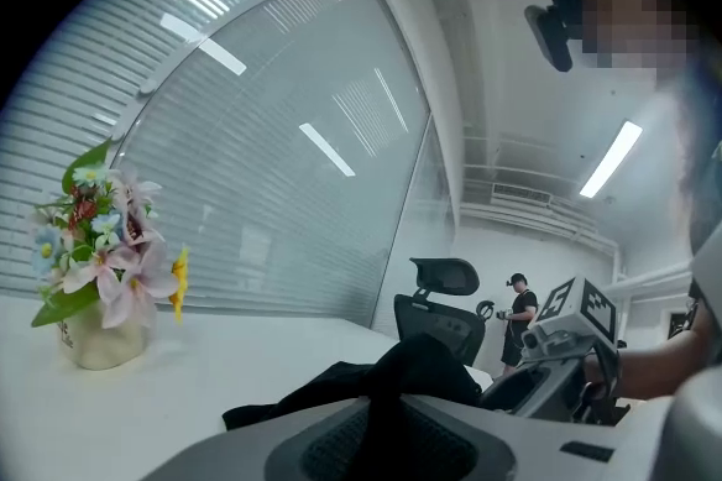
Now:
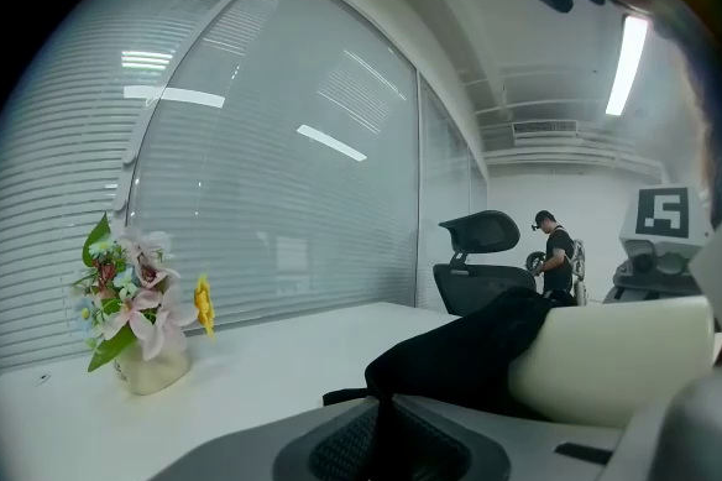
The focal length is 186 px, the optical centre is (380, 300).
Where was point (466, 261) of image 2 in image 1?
[428, 298]
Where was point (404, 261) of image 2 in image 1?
[368, 284]
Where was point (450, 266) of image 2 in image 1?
[412, 299]
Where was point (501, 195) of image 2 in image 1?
[464, 243]
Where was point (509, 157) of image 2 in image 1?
[482, 212]
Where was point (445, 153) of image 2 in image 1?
[428, 194]
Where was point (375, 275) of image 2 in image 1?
[337, 290]
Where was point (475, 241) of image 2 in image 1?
[438, 282]
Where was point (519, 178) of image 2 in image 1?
[485, 232]
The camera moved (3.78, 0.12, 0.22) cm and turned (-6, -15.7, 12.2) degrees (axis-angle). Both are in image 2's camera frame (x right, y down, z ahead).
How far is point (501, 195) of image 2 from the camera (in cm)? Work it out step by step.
In image 1: (464, 243)
Lens distortion: too large to triangulate
Estimated depth ≈ 242.8 cm
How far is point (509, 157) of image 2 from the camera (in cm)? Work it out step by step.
In image 1: (482, 212)
Lens distortion: too large to triangulate
Estimated depth ≈ 201.7 cm
